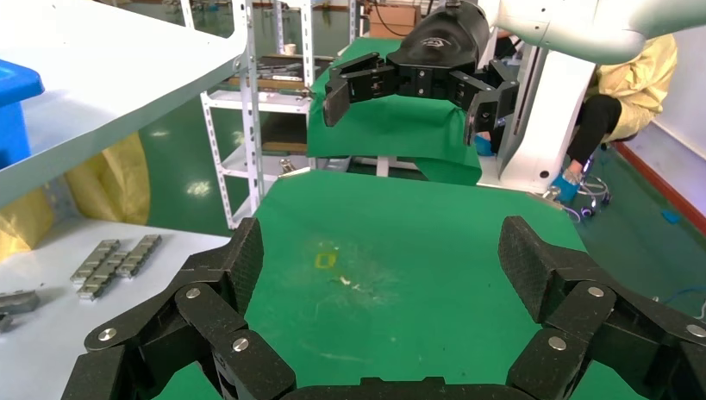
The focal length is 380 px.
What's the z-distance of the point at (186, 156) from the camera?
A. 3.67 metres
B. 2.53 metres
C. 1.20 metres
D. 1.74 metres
B
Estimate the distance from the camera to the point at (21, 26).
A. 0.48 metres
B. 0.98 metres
A
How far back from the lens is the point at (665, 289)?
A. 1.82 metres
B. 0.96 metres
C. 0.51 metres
A
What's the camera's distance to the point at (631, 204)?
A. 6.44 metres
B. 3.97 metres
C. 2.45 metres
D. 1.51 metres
C
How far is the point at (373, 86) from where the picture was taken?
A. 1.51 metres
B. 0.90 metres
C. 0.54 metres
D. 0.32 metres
D
